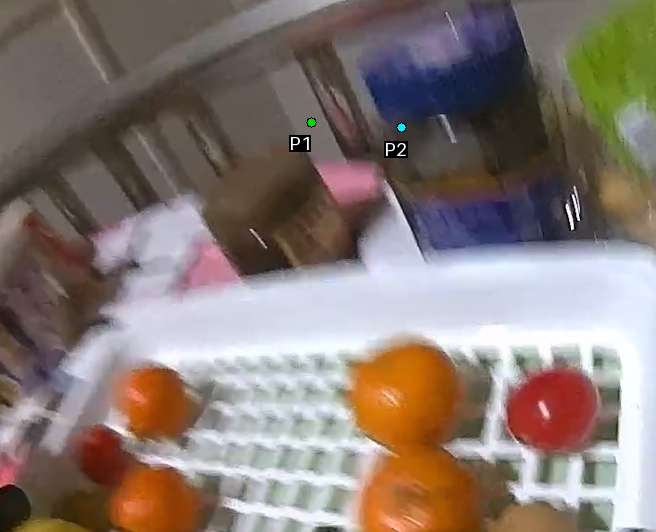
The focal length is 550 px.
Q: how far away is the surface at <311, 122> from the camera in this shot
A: About 177.5 centimeters.
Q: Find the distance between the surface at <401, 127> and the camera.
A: 20.1 centimeters or so.
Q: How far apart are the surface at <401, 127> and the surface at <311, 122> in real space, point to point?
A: 163.2 centimeters or so.
